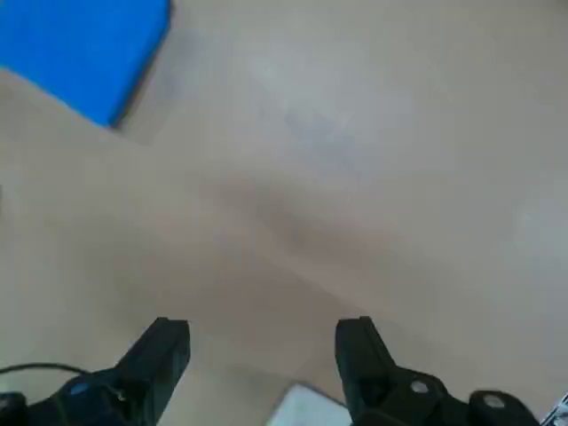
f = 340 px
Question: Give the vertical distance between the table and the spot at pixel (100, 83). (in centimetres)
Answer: It's 3.3 centimetres up.

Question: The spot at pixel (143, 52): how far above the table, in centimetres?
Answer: Its height is 2.7 centimetres.

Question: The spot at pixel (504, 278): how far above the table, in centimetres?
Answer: Its height is 0.0 centimetres.

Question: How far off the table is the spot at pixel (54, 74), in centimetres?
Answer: Its height is 3.3 centimetres.

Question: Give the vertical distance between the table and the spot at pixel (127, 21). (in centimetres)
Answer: It's 2.8 centimetres up.

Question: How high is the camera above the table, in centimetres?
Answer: The camera is at 46.1 centimetres.

